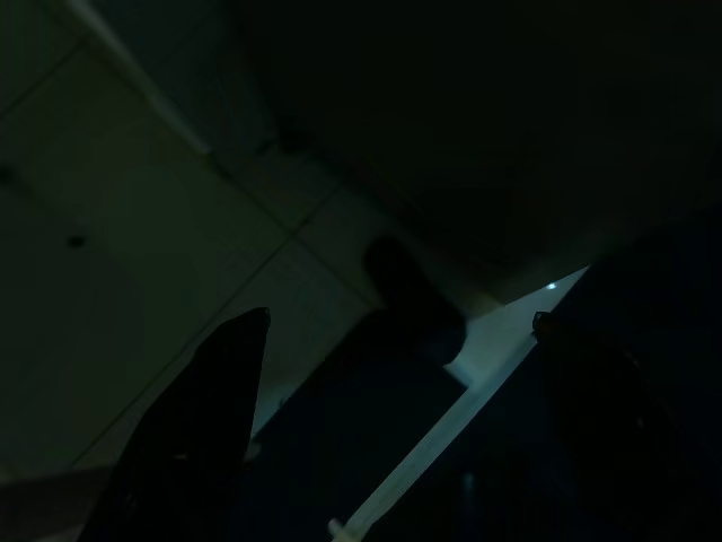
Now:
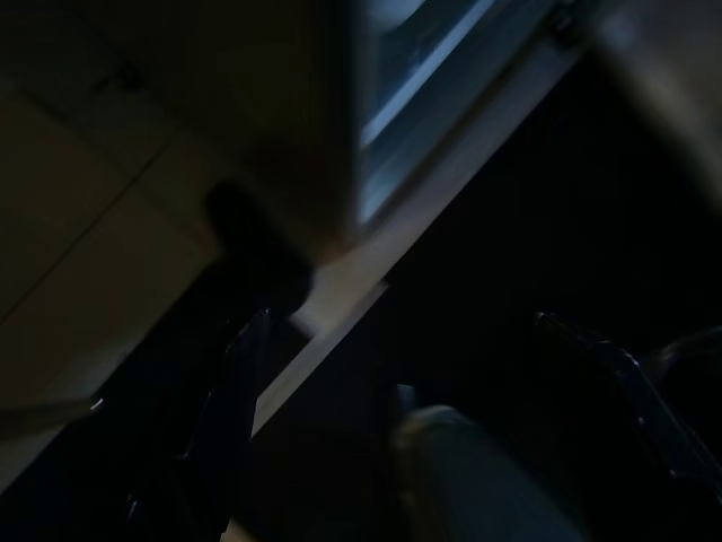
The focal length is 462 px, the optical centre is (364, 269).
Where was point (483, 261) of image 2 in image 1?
[631, 317]
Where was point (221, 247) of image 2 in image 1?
[380, 299]
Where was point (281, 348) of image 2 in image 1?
[439, 398]
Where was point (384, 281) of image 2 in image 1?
[536, 335]
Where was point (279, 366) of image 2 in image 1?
[437, 415]
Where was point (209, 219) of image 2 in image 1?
[367, 272]
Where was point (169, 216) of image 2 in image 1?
[330, 268]
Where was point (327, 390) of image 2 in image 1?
[485, 440]
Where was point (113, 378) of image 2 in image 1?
[276, 423]
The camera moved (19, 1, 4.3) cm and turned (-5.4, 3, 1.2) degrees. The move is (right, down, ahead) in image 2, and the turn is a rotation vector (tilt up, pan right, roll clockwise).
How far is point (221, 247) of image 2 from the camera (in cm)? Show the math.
In image 1: (380, 299)
Lens distortion: small
Corrected for the turn = (380, 299) rotated by (5.4, -3, -1.2) degrees = (356, 255)
Shift in x = 356 - 221 = 135 px
Pixels from centre = 356 - 364 = -8 px
Depth = (focal length * move right - pixels from centre * move ahead) / shift = (462 * 19 - (-8) * 4.3) / 135 = (8778 - (-34.4)) / 135 = 8812.4 / 135 = 65.3 cm
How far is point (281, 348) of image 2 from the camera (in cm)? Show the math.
In image 1: (439, 398)
Lens distortion: small
Corrected for the turn = (439, 398) rotated by (5.4, -3, -1.2) degrees = (415, 350)
Shift in x = 415 - 281 = 134 px
Pixels from centre = 415 - 364 = 51 px
Depth = (focal length * move right - pixels from centre * move ahead) / shift = (462 * 19 - 51 * 4.3) / 134 = (8778 - 219.3) / 134 = 8558.7 / 134 = 63.9 cm
